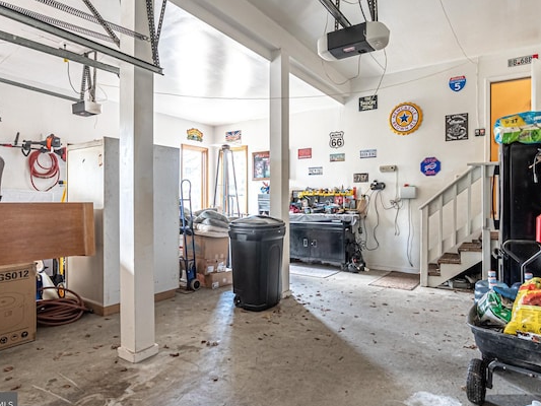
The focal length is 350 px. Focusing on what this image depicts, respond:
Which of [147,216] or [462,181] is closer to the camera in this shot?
[147,216]

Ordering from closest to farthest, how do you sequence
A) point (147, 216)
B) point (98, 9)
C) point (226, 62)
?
point (147, 216), point (98, 9), point (226, 62)

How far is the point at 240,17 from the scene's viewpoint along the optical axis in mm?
3693

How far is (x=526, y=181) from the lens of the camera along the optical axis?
10.7 feet

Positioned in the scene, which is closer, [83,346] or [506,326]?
[506,326]

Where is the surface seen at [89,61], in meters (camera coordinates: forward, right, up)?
(2.66, -1.39, 1.09)

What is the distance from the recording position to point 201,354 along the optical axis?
2740 millimetres

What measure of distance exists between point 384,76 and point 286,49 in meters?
2.45

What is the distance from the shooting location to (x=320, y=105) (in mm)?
6719

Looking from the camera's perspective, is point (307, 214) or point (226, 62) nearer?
point (226, 62)

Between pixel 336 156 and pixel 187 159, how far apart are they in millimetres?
3780

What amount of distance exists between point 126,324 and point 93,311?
1418 mm

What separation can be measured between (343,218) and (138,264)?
13.5 feet

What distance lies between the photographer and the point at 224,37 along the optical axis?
3947 millimetres

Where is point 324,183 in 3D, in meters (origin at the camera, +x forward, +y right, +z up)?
(6.92, 1.08, 0.40)

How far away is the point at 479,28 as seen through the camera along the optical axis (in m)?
4.45

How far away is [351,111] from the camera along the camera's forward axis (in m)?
6.52

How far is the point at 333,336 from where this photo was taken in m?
3.12

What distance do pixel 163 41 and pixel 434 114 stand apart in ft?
14.1

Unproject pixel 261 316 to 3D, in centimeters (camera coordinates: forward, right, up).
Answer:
(367, -10, -119)

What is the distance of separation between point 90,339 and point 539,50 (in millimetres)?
6645

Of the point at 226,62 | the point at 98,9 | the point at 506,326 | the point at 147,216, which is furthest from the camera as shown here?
the point at 226,62

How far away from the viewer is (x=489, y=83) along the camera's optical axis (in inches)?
206
